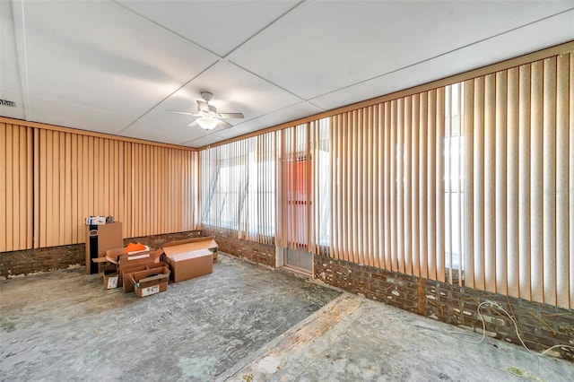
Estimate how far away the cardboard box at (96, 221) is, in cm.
412.3
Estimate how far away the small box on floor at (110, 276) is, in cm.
336.5
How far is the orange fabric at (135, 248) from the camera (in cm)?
392.1
